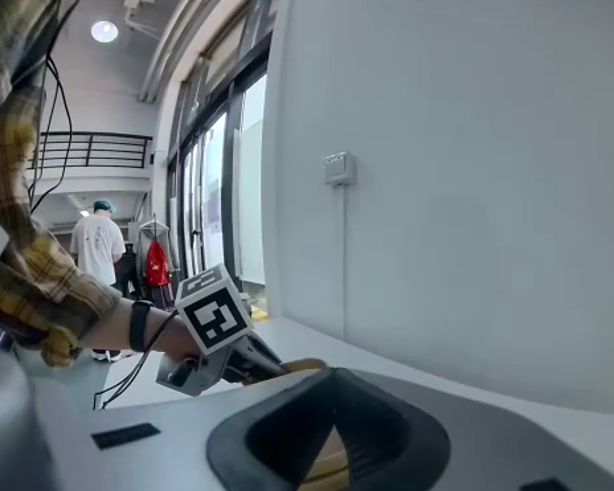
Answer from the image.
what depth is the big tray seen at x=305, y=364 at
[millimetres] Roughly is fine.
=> 268 mm
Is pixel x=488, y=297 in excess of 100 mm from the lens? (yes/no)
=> Yes
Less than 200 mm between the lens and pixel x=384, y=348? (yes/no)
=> No
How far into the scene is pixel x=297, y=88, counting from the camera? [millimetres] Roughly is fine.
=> 707 mm
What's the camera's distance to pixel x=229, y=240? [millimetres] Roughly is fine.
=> 1698 mm
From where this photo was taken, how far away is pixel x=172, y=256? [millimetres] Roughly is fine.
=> 2876 mm
